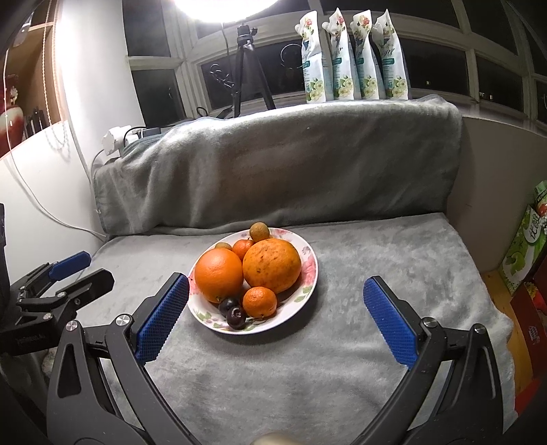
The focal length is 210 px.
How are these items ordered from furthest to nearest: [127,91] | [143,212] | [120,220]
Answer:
[127,91] → [120,220] → [143,212]

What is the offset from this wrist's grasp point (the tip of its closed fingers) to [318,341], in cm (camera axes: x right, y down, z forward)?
(4.4, 9.6, 6.1)

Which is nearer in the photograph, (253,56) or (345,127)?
(345,127)

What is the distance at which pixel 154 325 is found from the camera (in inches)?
2.73

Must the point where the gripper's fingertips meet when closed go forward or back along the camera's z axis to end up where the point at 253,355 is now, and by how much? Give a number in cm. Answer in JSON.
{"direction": "forward", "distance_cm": 6.1}

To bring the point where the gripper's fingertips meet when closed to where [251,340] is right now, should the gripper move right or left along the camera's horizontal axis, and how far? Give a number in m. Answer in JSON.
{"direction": "left", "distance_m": 0.028}

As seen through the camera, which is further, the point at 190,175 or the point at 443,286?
the point at 190,175

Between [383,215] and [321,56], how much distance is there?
0.343 metres

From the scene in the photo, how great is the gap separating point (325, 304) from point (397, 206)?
0.212 meters

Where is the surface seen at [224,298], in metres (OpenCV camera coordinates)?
(-0.060, 0.097, 0.230)

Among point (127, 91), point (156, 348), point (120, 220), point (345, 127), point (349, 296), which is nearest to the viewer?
point (156, 348)

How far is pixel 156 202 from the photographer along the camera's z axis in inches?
15.17

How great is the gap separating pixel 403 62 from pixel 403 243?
37.8cm

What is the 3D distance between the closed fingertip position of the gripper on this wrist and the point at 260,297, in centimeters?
9.0

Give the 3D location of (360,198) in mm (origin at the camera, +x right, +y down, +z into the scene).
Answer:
(140, -30, 327)

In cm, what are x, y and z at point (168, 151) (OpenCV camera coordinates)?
(-19.4, -11.7, 33.7)

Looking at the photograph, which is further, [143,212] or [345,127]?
[143,212]

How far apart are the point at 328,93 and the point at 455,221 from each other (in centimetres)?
38.2

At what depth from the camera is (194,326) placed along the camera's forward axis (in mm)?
234

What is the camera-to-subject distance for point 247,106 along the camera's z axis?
3.212 feet

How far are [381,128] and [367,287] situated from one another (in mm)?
246

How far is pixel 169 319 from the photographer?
0.084 meters

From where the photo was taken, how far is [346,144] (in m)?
0.284

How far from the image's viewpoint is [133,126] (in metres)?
0.579

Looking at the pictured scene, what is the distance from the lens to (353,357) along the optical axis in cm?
16.3

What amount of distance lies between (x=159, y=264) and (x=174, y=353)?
19.8 centimetres

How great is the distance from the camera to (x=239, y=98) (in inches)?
14.72
